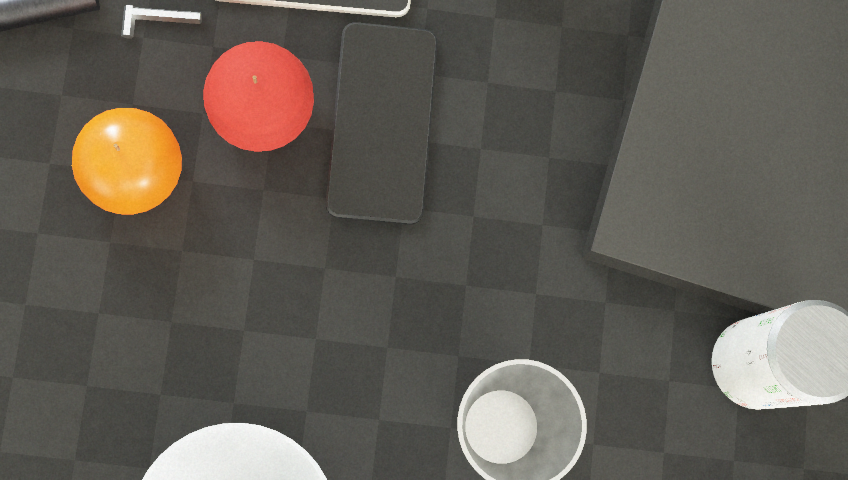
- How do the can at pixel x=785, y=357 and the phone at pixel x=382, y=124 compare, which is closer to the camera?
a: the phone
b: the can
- b
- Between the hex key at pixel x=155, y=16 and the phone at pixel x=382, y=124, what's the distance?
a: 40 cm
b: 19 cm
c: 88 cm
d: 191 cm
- b
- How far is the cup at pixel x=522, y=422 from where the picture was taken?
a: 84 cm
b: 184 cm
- a
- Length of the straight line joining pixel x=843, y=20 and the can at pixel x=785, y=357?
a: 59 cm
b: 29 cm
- b
